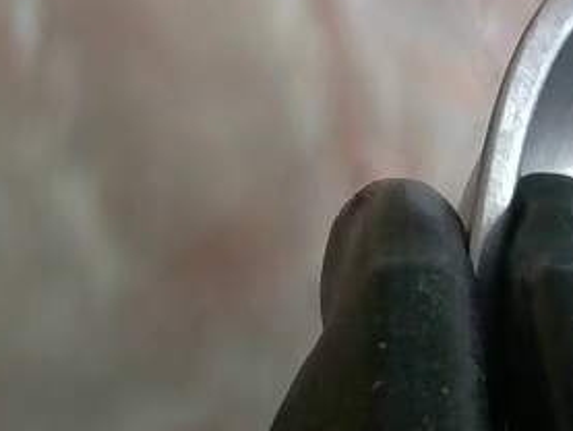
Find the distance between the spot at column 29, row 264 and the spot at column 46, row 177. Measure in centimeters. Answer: Around 2.2 cm.
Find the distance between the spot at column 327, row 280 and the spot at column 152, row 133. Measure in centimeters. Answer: Around 12.6 cm.
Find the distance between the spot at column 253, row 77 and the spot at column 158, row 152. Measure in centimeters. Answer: Around 5.8 cm.
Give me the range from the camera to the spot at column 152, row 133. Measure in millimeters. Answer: The spot at column 152, row 133 sits about 214 mm away.
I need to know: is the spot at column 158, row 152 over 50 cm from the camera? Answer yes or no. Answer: No
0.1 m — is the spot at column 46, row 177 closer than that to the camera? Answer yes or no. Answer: No
